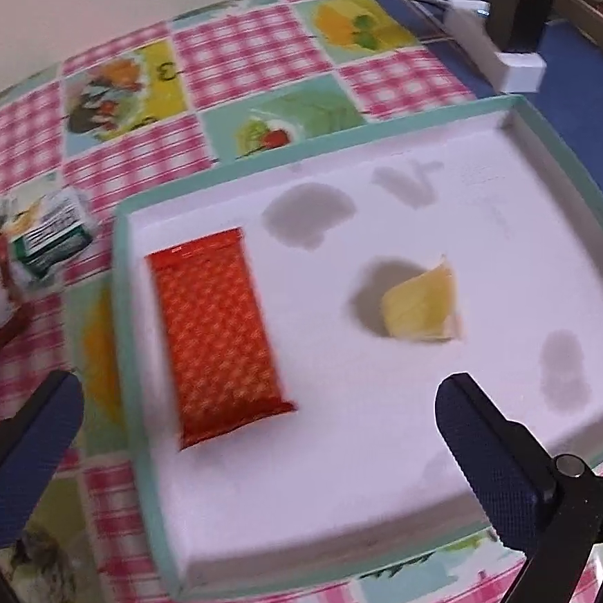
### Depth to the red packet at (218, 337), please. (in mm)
222 millimetres.

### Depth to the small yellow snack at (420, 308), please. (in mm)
186 millimetres.

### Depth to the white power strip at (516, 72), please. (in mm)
282 millimetres.

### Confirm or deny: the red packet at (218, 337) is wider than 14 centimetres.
No.

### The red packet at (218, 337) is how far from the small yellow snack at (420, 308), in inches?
4.1 inches.

